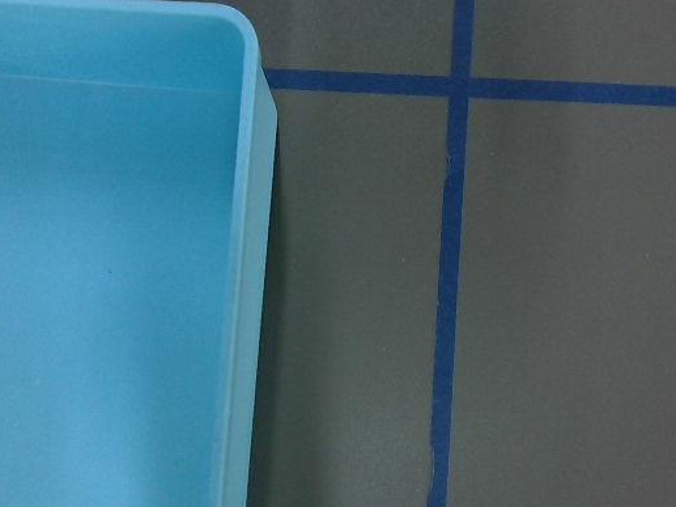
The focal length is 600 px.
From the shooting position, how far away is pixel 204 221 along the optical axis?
0.312 m

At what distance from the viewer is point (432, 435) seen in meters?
0.315

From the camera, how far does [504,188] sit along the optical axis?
1.002 feet

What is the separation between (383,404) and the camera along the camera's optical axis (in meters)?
0.315

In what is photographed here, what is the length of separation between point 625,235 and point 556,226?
0.036m

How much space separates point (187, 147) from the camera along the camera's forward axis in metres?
0.310

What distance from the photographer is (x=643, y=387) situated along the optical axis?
12.11 inches

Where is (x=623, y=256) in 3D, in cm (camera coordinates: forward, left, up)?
(30.4, -14.6, -0.2)

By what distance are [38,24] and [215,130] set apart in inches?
3.82

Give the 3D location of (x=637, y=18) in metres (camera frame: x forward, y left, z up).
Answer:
(0.297, -0.153, 0.120)

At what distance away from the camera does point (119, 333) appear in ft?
1.040

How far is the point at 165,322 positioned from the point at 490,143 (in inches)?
7.51

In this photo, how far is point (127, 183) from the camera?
31.2 centimetres

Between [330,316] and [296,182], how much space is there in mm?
72

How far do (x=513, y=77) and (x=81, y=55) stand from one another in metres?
0.205

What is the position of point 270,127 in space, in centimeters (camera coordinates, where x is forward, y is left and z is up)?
(27.3, 3.1, 5.7)

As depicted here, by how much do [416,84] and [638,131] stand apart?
0.116m

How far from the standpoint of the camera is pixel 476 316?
1.017 feet
